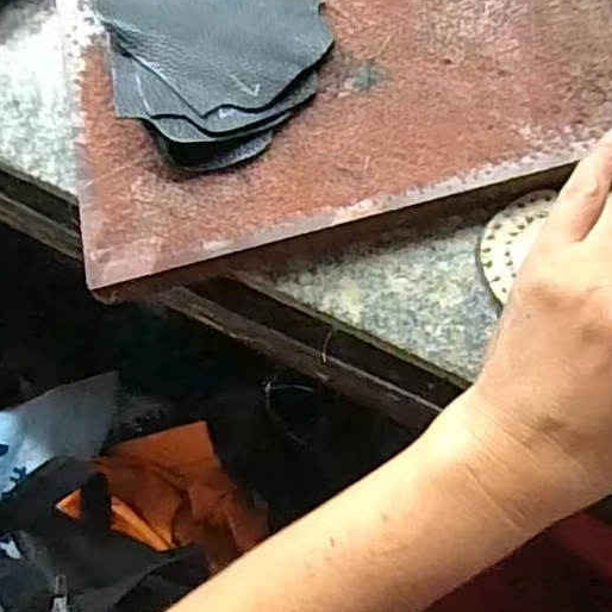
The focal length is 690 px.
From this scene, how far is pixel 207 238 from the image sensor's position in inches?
12.94

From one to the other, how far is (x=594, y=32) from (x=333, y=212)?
0.156m

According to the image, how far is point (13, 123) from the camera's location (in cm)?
40.2

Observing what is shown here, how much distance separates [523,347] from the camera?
0.226m

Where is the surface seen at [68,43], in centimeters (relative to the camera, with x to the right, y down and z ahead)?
(-11.9, -13.4, 38.6)

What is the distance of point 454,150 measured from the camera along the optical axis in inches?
12.72

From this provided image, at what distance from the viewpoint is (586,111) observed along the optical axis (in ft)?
1.044

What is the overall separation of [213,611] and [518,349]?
154 mm

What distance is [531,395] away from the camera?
221 mm

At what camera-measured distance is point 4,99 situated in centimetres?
41.0

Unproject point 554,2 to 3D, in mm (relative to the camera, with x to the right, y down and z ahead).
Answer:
(126, -149, 344)

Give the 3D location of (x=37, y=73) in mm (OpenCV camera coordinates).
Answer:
(-144, -126, 413)

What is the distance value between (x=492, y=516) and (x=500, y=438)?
27 millimetres

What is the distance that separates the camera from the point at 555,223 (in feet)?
0.752

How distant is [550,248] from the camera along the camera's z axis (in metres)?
0.225

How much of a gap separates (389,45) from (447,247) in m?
0.106
